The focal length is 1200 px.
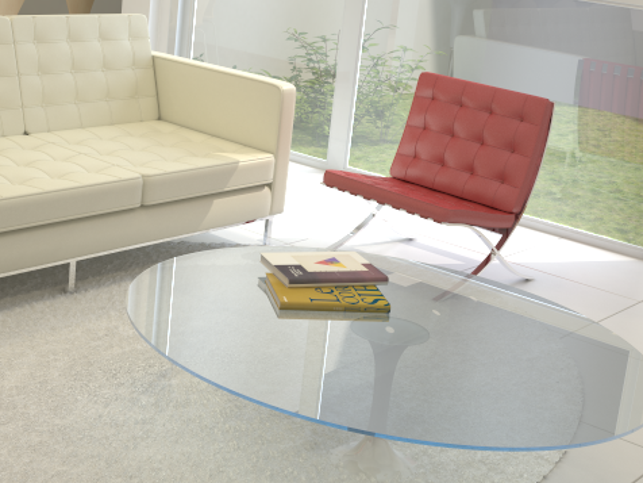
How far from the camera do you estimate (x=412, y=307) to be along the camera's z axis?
3.52 meters

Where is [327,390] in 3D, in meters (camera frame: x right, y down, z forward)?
(0.01, 0.35, 2.88)

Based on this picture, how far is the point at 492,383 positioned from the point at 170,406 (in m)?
1.07

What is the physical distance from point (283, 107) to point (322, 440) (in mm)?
1980

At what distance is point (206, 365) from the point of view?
9.63 ft

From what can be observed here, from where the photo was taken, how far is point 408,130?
5.48 m

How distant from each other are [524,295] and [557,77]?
2.48 m

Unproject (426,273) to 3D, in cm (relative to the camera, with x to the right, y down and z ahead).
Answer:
(34, 10, 386)

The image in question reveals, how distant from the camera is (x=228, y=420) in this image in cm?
359

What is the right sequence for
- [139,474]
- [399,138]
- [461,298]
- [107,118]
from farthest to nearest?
1. [399,138]
2. [107,118]
3. [461,298]
4. [139,474]

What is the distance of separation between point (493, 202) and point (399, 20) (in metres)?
1.75

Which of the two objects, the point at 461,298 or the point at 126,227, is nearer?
the point at 461,298

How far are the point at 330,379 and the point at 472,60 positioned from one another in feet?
11.9

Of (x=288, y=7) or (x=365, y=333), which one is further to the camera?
(x=288, y=7)

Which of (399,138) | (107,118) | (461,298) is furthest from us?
(399,138)

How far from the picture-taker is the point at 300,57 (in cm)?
695

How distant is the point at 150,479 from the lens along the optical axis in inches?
125

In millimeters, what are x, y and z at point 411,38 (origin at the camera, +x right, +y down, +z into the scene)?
(488, -1101, 6459)

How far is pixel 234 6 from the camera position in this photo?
720 cm

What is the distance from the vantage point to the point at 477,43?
6211mm

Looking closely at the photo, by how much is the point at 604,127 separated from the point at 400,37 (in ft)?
4.20

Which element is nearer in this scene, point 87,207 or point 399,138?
point 87,207

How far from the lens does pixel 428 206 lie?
15.7ft
